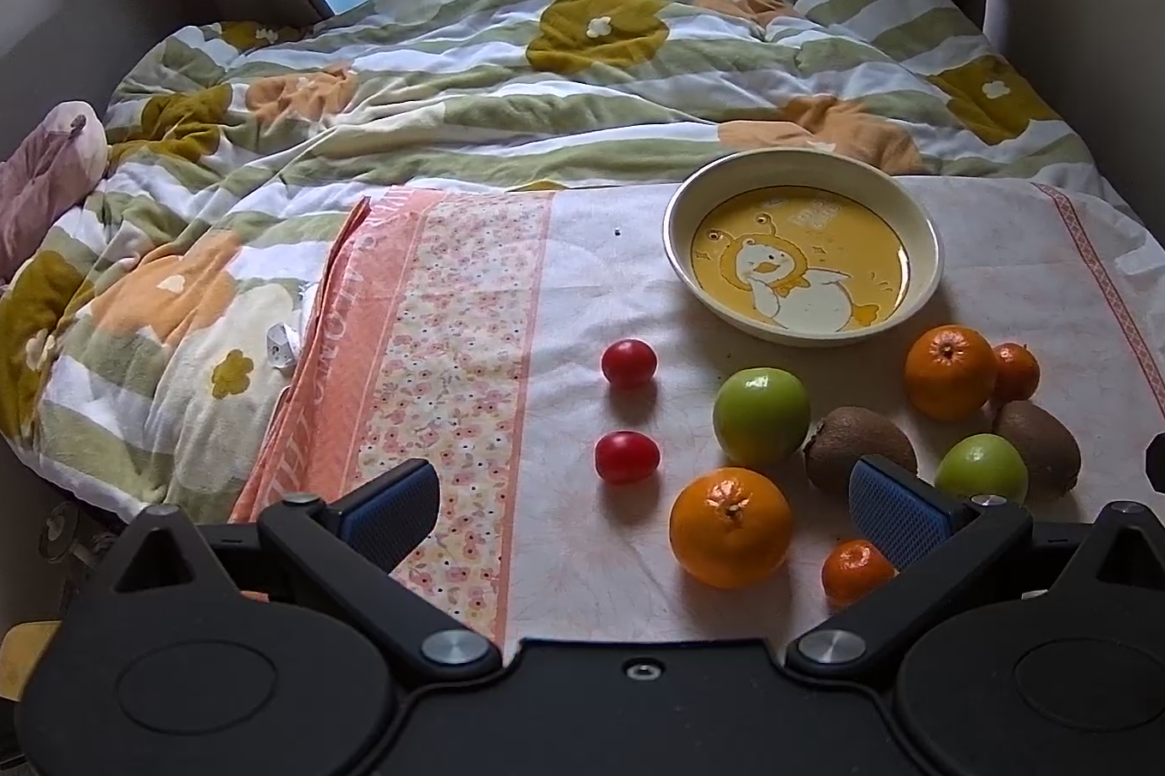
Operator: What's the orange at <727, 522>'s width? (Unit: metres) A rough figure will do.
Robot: around 0.06 m
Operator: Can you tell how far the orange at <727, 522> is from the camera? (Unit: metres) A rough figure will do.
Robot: around 0.29 m
